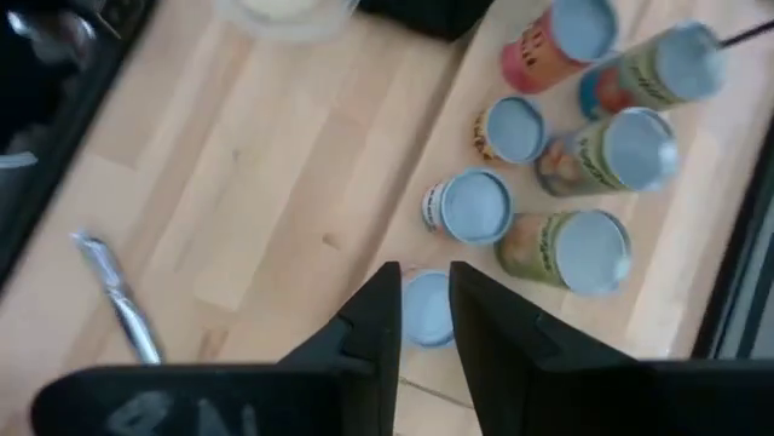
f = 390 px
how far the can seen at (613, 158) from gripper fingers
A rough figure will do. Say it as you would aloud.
Two hundred seventy-eight millimetres.
